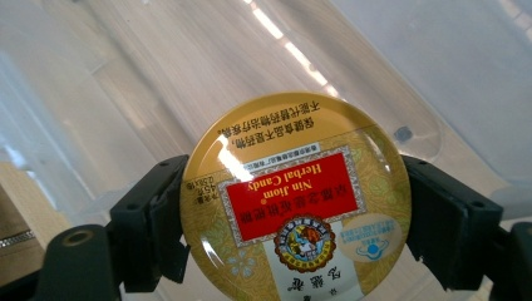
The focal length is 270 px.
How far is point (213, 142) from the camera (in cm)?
7.7
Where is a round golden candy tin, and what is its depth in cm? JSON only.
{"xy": [296, 188], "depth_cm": 7.6}
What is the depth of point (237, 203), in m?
0.08
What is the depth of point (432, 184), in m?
0.07
